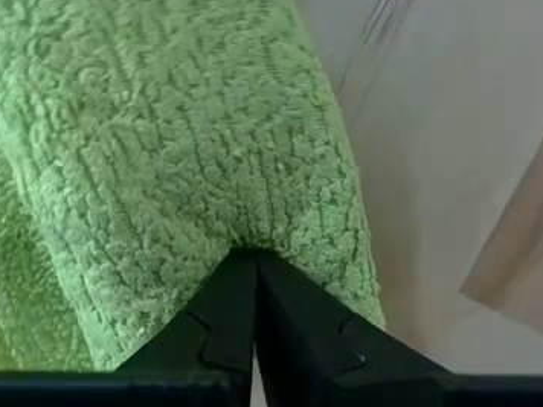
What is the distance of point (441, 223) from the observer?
90 mm

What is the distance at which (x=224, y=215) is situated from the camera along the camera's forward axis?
0.301ft

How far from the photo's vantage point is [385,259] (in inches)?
3.61

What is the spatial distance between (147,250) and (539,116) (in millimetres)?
72

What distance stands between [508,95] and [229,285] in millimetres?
57

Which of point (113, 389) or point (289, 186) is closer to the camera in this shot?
point (113, 389)

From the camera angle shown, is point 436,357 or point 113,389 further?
point 436,357

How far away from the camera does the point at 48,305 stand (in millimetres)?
99

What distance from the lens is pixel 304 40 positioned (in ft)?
0.284

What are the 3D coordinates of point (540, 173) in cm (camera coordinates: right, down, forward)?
(4.5, -0.5, 8.9)

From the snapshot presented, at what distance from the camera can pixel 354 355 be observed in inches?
2.53

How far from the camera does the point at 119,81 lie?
0.284 feet

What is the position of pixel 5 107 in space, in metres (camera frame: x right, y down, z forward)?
(-0.050, -0.018, 0.087)

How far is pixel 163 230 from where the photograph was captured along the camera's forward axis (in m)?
0.090

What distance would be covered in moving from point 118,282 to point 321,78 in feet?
0.173

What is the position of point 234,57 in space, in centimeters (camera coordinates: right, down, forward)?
(-0.7, -2.6, 8.7)

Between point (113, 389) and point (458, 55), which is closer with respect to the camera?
point (113, 389)

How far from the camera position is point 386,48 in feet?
0.278

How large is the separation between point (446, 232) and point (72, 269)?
6.9 cm

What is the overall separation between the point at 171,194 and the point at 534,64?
6.5cm
